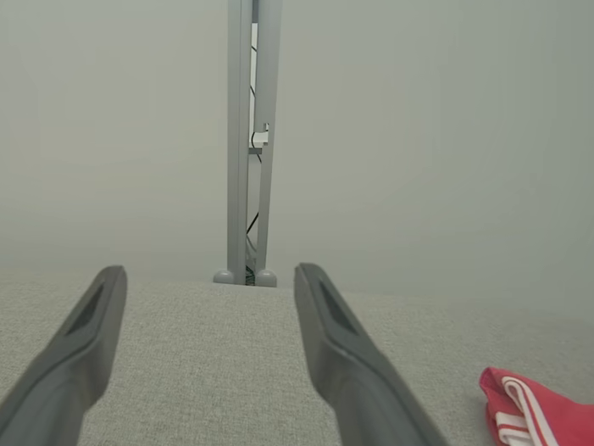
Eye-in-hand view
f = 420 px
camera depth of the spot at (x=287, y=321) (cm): 39.8
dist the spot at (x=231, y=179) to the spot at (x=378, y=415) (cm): 64.8
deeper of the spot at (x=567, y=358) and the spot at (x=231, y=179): spot at (x=231, y=179)
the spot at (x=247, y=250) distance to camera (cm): 77.4
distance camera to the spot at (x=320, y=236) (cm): 75.6
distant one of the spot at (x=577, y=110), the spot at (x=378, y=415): spot at (x=577, y=110)
